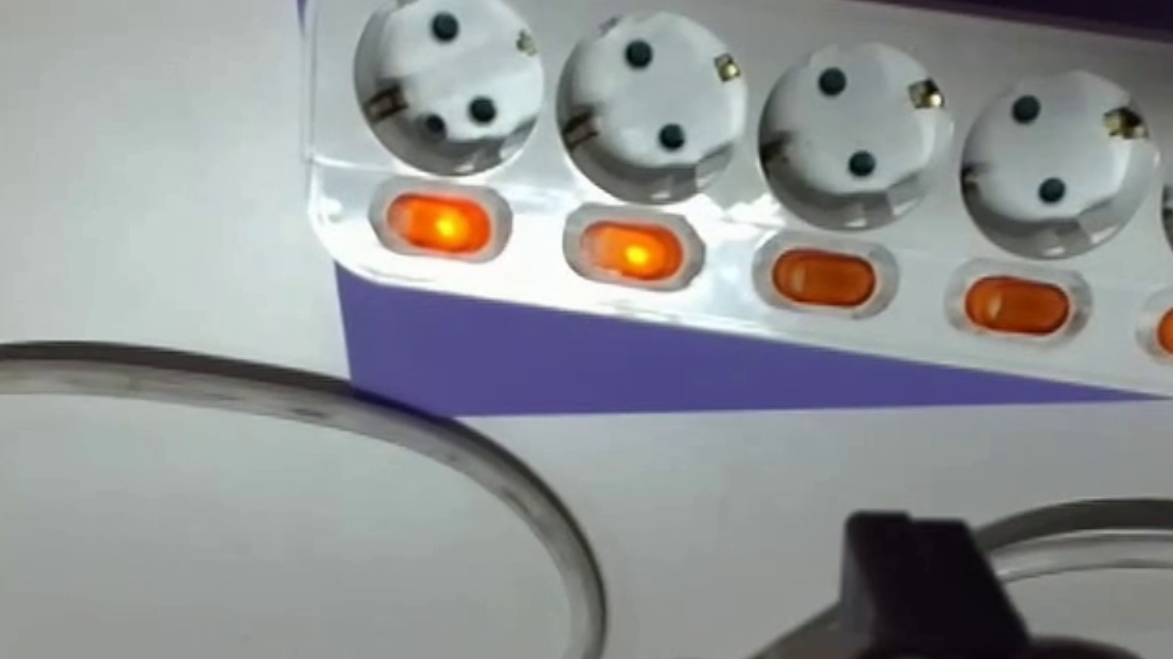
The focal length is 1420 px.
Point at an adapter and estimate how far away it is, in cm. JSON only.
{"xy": [1077, 213], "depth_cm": 31.0}
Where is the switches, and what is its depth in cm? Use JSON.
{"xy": [1017, 304], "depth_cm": 30.4}
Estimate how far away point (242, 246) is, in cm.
34.8
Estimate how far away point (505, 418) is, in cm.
36.2
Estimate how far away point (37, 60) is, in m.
0.332
